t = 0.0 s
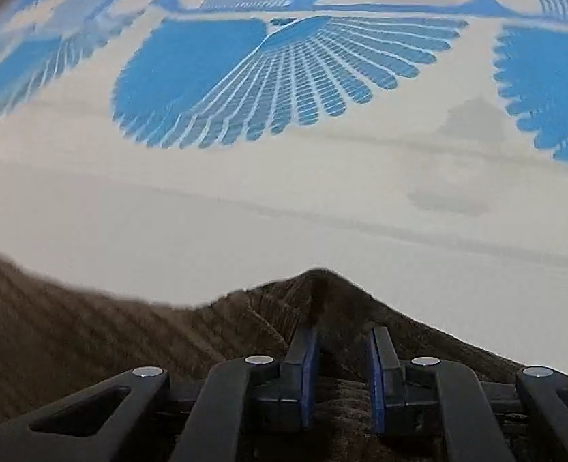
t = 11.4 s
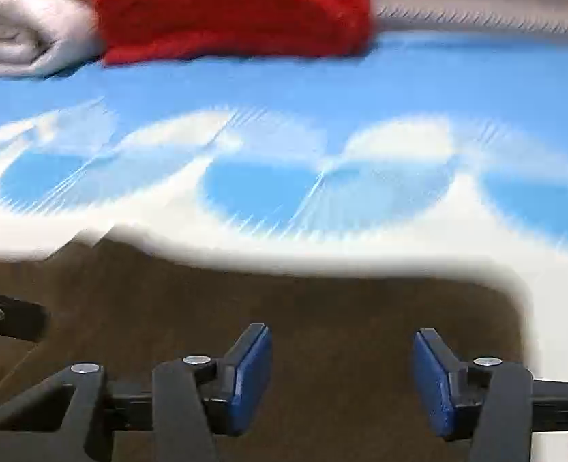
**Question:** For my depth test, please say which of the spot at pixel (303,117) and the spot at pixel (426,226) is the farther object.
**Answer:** The spot at pixel (303,117).

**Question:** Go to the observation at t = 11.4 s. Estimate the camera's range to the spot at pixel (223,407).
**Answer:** 9.0 centimetres.

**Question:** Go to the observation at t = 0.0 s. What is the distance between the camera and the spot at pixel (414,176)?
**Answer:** 24.4 centimetres.

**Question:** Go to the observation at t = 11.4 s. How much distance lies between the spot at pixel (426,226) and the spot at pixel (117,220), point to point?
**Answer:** 30.4 centimetres.

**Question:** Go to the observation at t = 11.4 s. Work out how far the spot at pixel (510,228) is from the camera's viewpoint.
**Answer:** 44.3 centimetres.

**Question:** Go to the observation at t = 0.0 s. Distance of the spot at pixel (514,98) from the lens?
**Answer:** 25.9 centimetres.

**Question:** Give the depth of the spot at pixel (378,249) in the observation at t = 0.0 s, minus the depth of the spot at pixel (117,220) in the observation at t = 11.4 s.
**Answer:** -28.2 centimetres.

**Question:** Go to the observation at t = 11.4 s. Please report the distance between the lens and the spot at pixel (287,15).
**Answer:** 92.8 centimetres.

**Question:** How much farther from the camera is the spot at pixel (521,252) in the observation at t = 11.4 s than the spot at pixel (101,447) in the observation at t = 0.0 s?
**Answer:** 34.3 centimetres.

